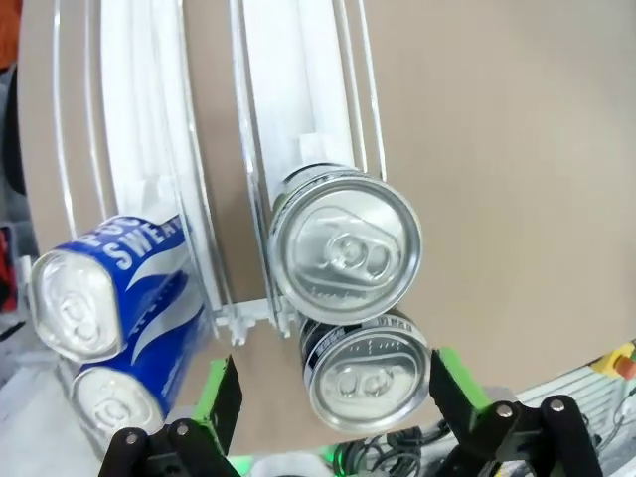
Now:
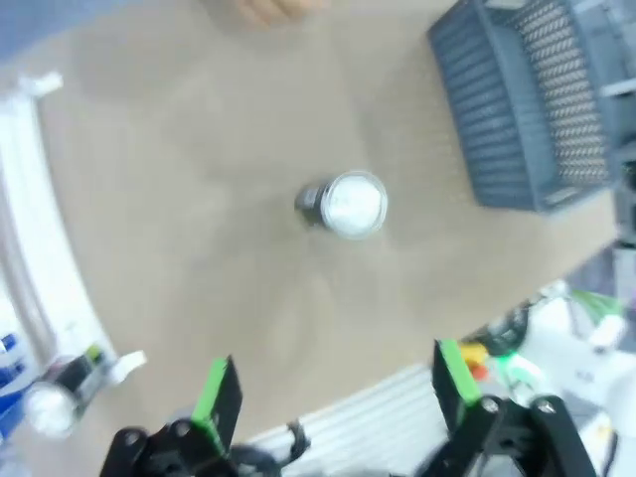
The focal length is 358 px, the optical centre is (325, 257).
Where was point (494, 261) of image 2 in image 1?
out of view
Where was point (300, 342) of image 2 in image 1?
[565, 299]
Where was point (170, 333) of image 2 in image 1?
[452, 257]
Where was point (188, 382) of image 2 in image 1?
[445, 327]
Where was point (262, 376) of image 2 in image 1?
[520, 332]
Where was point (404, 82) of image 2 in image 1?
out of view
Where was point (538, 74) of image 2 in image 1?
out of view
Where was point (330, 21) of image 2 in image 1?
out of view
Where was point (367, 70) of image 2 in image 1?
out of view
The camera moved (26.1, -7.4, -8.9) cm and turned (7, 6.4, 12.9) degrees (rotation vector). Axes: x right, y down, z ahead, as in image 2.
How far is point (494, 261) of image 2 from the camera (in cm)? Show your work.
In image 1: out of view, so can't triangulate
Depth ≈ 50.9 cm
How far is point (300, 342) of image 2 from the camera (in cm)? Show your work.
In image 1: (565, 299)
Lens distortion: too large to triangulate
Depth ≈ 43.9 cm
